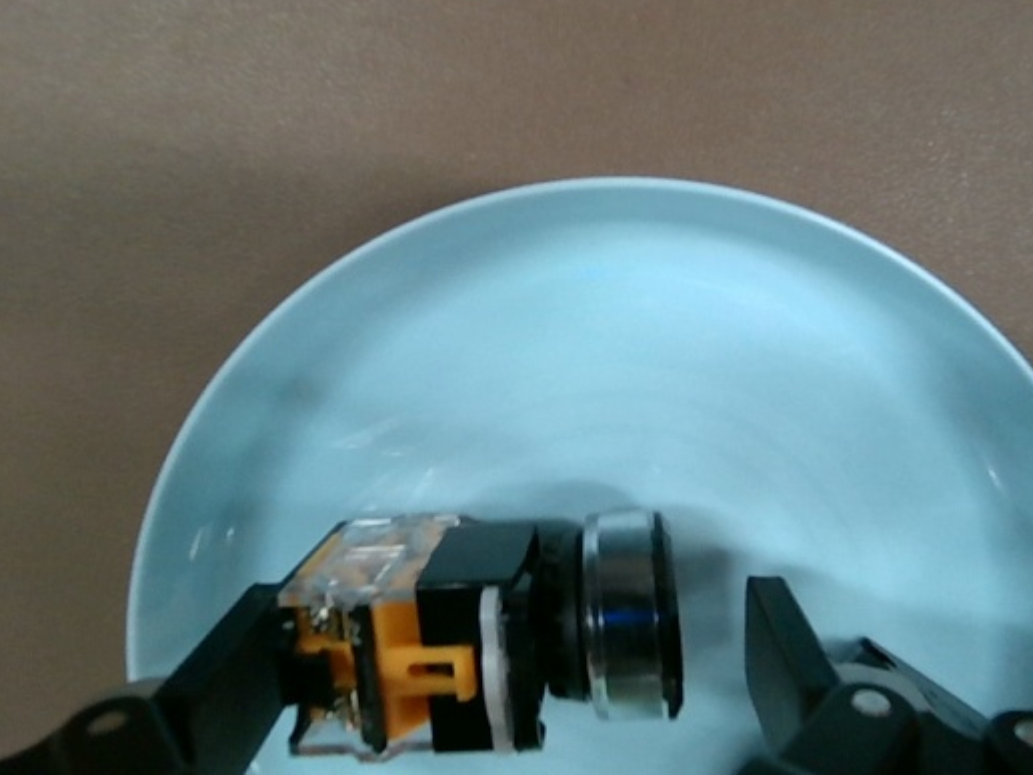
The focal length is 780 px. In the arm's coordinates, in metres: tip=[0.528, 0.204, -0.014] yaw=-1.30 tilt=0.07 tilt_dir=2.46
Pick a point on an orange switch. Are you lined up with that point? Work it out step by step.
Orange switch: pixel (477, 635)
Spot straight below the gripper: (524, 596)
Gap right in the picture ≈ -0.002 m
Gap up in the picture ≈ 0.015 m, after correcting for the viewing angle (in raw pixels, the point is below the landing spot)
Picture right, in the arm's axes = (cos(yaw), sin(yaw)) = (cos(-1.30), sin(-1.30)) = (0.267, -0.964)
Picture up, in the arm's axes = (-sin(yaw), cos(yaw)) = (0.964, 0.267)
Move = gap right · picture right + gap up · picture up = -0.002 · (0.267, -0.964) + 0.015 · (0.964, 0.267) = (0.014, 0.006) m
New position = tip + move = (0.528, 0.204) + (0.014, 0.006) = (0.542, 0.210) m
Length of the move = √(0.014² + 0.006²) = 0.015 m
Lined up (within 0.02 m)? 0.015 < 0.02, so yes
